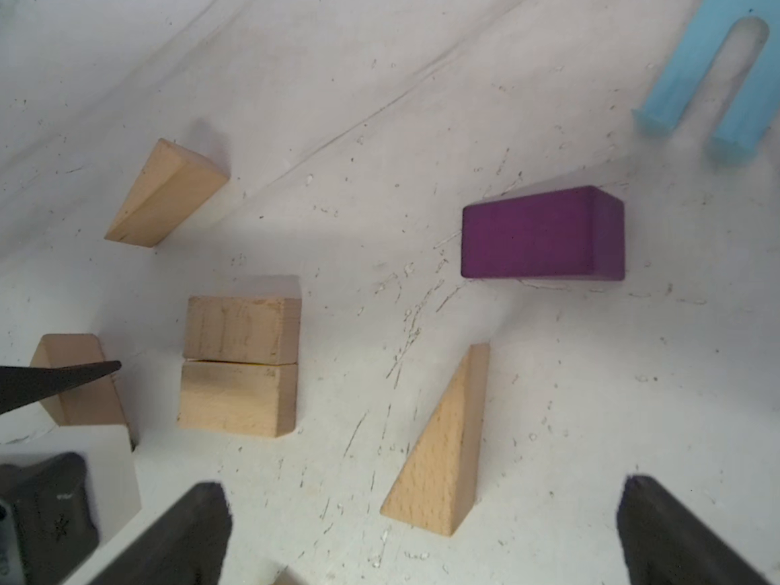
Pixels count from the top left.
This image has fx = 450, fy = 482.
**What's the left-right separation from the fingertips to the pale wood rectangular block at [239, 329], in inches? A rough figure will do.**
left: 3

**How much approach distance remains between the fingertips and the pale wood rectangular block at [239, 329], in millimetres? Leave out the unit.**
115

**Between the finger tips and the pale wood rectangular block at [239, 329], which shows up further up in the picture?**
the pale wood rectangular block at [239, 329]

